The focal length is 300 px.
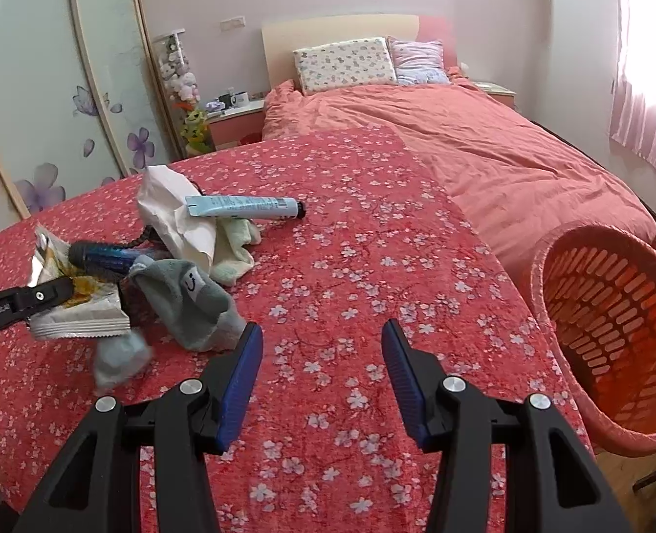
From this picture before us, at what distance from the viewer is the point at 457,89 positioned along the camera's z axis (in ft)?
5.306

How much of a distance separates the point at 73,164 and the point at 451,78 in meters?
2.465

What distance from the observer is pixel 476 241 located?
0.252m

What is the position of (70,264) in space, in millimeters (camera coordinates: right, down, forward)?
(-209, 1, 178)

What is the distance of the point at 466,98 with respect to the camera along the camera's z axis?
148.5 centimetres

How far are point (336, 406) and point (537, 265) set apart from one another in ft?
0.715

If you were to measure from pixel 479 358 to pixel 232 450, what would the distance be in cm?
16.3

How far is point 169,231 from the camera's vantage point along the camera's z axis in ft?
0.718

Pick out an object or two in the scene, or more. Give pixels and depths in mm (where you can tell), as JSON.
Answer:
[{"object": "red flowered bedspread", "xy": [349, 276], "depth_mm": 240}, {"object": "dark blue tube", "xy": [109, 259], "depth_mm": 189}, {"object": "grey sock", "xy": [192, 301], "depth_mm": 197}, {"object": "light blue tube", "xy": [241, 205], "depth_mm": 256}, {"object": "orange slotted basket", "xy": [618, 350]}]

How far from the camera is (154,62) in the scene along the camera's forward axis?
5.183ft

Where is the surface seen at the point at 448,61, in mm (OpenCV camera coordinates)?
(959, -1587, 1824)

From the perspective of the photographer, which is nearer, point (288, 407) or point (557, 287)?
point (288, 407)

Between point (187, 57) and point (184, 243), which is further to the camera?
point (187, 57)

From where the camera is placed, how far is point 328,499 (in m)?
0.125

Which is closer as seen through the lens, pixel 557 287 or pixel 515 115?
pixel 557 287

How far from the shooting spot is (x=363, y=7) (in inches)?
62.82

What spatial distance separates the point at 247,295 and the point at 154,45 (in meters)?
2.384

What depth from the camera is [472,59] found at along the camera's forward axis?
1918 mm
